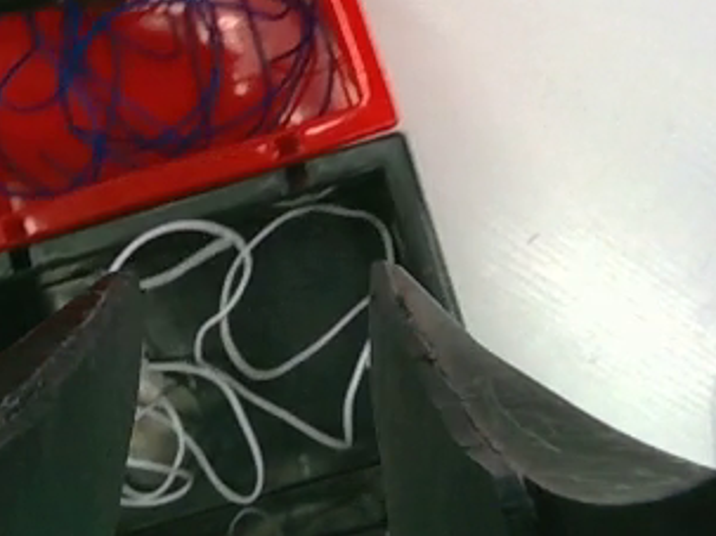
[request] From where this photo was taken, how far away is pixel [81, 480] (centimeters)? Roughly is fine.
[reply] Estimated at 9 cm.
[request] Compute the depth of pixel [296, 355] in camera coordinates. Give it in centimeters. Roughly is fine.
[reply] It's roughly 35 cm from the lens.
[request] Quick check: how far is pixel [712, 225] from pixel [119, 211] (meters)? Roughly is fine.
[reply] About 0.22 m apart.
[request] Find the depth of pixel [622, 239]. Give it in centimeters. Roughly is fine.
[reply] 36 cm.
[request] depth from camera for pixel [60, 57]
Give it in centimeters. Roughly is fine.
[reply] I'd estimate 35 cm.
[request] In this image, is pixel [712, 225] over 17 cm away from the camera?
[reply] yep
